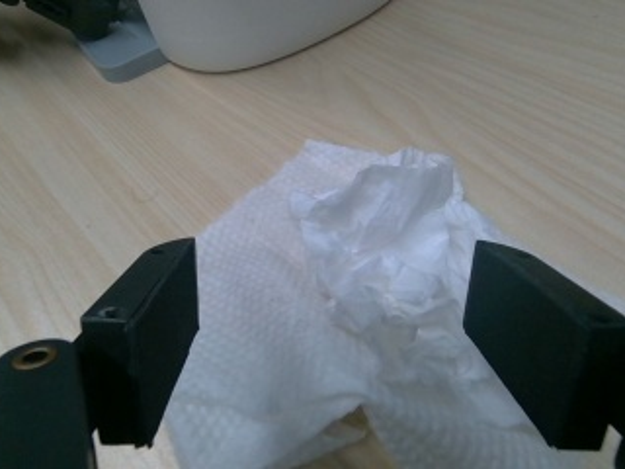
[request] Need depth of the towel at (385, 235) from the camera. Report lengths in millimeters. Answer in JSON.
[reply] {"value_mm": 150}
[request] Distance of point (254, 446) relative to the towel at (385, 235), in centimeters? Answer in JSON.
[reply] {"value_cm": 7.9}
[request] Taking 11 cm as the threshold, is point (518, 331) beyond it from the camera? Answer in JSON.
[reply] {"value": false}
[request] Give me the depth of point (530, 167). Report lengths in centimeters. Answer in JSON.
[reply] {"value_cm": 18.7}
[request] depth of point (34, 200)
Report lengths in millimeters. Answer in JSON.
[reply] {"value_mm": 187}
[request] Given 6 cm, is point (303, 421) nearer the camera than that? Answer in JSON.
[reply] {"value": false}
